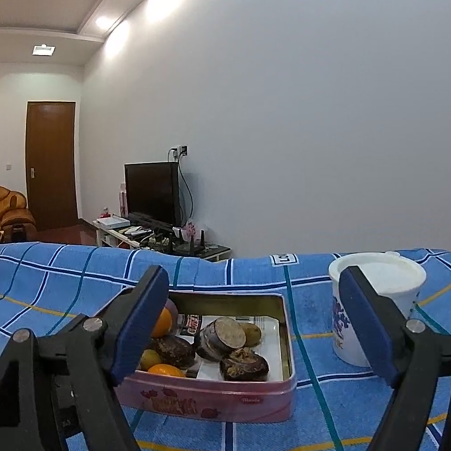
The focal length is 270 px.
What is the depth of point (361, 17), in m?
1.017
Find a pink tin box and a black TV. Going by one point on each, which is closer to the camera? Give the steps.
Pink tin box: pixel (218, 400), depth: about 16.7 cm
Black TV: pixel (151, 184), depth: about 197.4 cm
Depths: 16.7 < 197.4
Answer: pink tin box
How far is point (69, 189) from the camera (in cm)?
377.5
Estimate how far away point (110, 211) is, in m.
2.956
